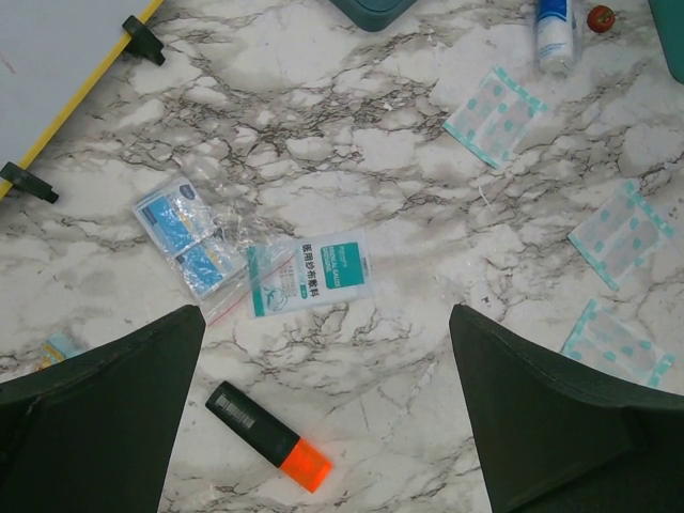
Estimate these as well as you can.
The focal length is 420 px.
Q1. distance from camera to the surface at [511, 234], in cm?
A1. 37.6 cm

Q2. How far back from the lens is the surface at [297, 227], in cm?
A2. 35.7 cm

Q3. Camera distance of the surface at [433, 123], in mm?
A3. 388 mm

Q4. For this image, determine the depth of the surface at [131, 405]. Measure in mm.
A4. 100 mm

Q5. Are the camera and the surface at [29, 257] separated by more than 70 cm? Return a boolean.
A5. false

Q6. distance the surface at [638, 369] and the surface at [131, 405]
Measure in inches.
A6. 16.3 in

